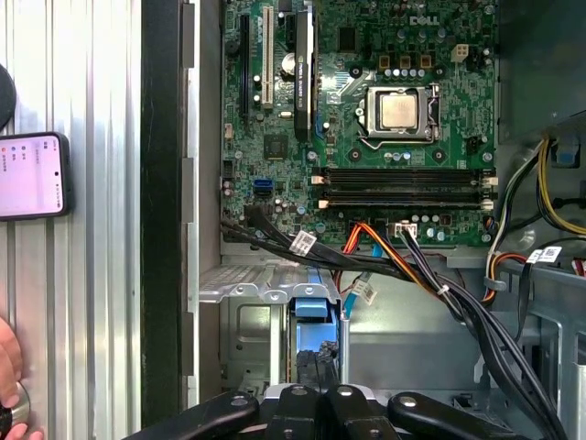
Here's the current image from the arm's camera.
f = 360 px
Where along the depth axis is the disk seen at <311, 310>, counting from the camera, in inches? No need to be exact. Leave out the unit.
7
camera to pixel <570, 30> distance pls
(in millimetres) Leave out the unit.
243
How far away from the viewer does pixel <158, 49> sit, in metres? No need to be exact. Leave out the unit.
0.17
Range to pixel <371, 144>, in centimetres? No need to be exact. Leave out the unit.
32
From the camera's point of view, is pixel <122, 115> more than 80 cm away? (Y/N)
N
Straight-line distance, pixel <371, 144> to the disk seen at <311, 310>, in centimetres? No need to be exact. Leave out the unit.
19
